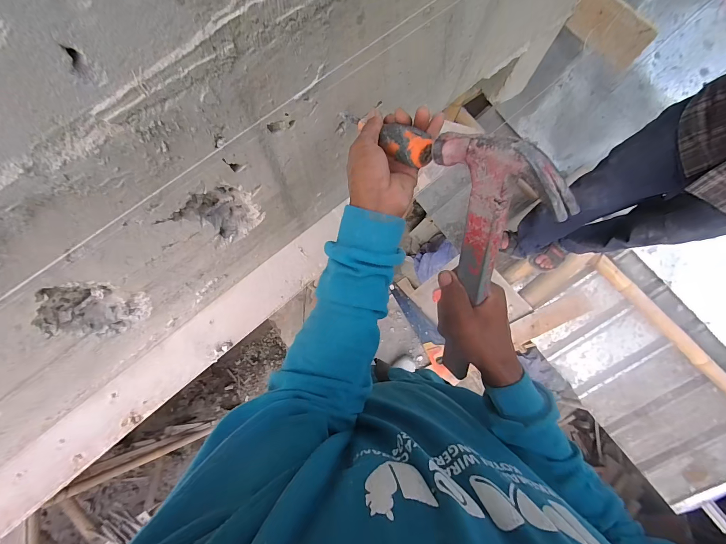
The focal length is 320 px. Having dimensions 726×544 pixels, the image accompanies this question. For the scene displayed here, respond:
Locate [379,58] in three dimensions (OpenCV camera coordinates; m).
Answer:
(0.020, -0.254, 0.383)

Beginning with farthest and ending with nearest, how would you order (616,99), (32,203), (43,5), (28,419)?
(616,99)
(28,419)
(32,203)
(43,5)

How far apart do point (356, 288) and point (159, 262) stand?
0.268 metres

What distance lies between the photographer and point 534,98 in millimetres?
1516

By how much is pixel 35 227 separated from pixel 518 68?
1.004m

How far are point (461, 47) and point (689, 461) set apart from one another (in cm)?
218.9

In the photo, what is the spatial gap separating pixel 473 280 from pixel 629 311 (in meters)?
1.720

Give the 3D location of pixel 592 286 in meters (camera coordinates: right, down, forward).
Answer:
(1.130, 0.073, 1.587)

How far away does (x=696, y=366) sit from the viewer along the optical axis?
4.815 ft

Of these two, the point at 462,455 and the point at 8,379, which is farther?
the point at 8,379

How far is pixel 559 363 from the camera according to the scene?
1712mm

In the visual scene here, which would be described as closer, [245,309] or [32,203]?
[32,203]

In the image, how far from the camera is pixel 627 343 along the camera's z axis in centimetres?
160.9

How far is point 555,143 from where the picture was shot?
1.558m

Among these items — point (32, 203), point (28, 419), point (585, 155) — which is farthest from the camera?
point (585, 155)

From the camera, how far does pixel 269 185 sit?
43.8 cm

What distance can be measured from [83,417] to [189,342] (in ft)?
0.668

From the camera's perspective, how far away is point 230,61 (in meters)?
0.265

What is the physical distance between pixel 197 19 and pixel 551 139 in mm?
1744

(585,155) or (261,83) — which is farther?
(585,155)

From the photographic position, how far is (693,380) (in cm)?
150.6

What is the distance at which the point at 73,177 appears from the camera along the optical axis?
0.255 meters

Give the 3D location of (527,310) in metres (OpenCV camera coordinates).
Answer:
(0.691, 0.162, 1.350)
